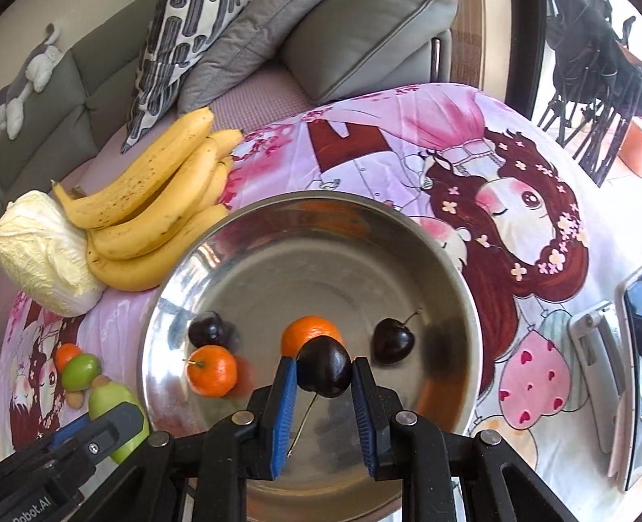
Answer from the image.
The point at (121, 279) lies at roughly 236 mm from the camera.
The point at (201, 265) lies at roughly 218 mm from the camera.
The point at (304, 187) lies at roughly 271 mm from the camera.
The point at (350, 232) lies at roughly 212 mm from the camera.
